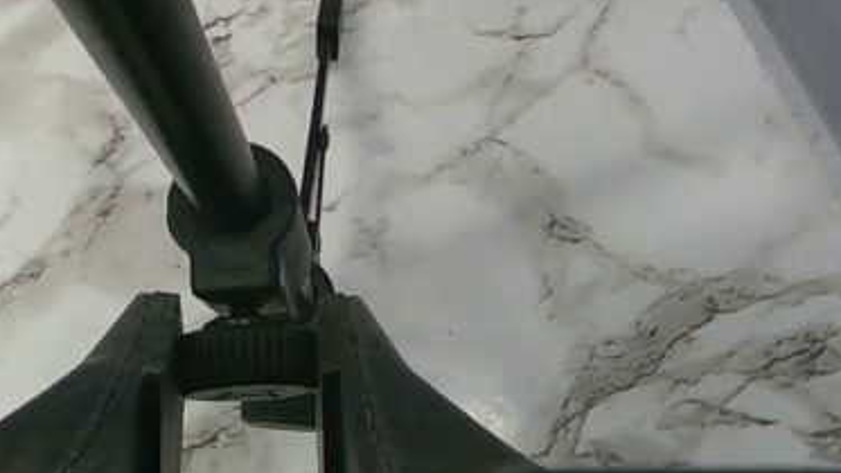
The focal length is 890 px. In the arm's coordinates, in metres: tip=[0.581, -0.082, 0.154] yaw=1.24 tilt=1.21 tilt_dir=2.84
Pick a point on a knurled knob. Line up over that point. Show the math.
Knurled knob: pixel (246, 363)
Spot straight below the gripper: (256, 317)
Offset right in the image ≈ 0.001 m
Offset up in the image ≈ -0.010 m
Image right, in the arm's axes = (cos(yaw), sin(yaw)) = (cos(1.24), sin(1.24)) = (0.325, 0.946)
Image up, in the arm's axes = (-sin(yaw), cos(yaw)) = (-0.946, 0.325)
Move = offset right × image right + offset up × image up = 0.001 × (0.325, 0.946) + (-0.010) × (-0.946, 0.325) = (0.010, -0.002) m
New position = tip + move = (0.581, -0.082) + (0.010, -0.002) = (0.591, -0.084) m
Length of the move = √(0.010² + (-0.002)²) = 0.010 m
Already lined up (within 0.02 m)? 0.010 < 0.02, so yes
